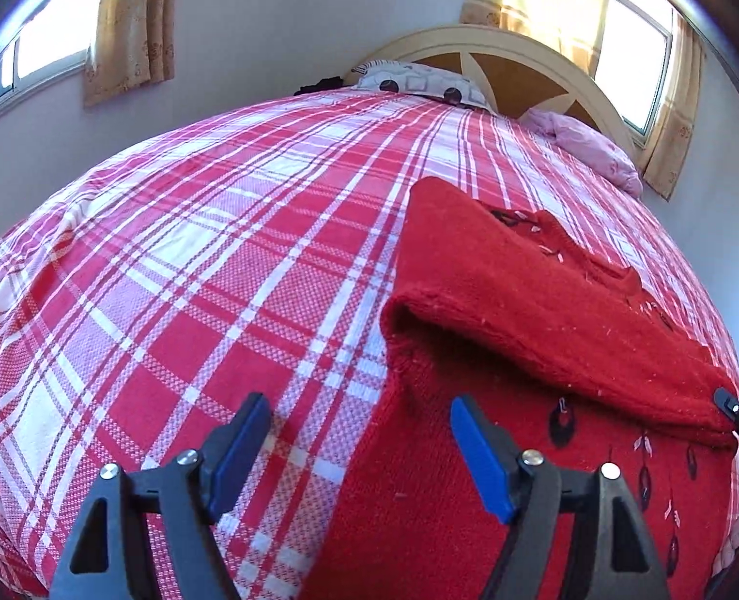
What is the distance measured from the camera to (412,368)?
0.125 metres

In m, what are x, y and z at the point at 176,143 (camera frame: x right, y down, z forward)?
(-0.283, -0.241, 0.328)

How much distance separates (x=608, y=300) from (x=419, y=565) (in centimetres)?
22.8

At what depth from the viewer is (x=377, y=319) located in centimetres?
15.6

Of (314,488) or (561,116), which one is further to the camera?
(561,116)

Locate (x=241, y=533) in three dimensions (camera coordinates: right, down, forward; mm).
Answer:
(-45, 82, 73)

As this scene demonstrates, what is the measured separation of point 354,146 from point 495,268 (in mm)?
290

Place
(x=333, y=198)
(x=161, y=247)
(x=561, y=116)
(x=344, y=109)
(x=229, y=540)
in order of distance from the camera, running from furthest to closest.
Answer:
(x=561, y=116)
(x=344, y=109)
(x=333, y=198)
(x=161, y=247)
(x=229, y=540)

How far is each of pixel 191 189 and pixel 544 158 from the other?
80.1cm

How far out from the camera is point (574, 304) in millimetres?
166

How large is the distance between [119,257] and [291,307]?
144 mm

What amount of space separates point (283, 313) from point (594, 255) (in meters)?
0.331

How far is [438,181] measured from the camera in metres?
0.215

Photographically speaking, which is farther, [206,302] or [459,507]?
[206,302]

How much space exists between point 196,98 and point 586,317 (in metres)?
1.635

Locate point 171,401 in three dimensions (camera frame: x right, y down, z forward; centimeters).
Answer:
(-8.6, 4.3, 10.2)

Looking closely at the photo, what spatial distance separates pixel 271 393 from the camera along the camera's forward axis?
115mm

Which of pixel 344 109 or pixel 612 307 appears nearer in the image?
pixel 612 307

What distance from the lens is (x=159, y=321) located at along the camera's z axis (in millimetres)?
129

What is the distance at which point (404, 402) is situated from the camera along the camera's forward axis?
113mm

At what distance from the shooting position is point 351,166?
0.304 metres

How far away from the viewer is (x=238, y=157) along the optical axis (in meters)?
0.296

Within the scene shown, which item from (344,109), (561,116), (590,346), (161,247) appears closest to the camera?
(590,346)
